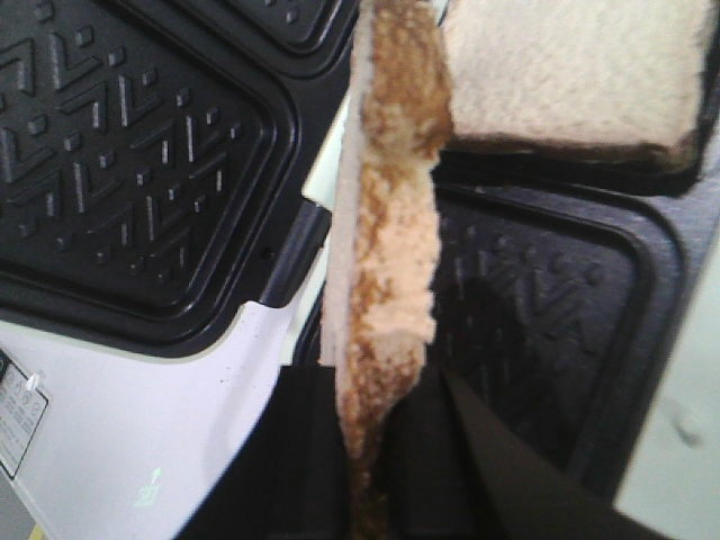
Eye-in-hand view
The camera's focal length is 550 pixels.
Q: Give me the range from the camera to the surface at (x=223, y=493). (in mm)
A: 75
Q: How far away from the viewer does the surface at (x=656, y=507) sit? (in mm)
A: 159
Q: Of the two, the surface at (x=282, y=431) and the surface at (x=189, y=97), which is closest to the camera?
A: surface at (x=282, y=431)
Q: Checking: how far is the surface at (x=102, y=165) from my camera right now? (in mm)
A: 197
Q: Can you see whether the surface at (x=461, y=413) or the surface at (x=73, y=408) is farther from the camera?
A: surface at (x=73, y=408)
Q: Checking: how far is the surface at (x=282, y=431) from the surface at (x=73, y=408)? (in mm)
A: 403
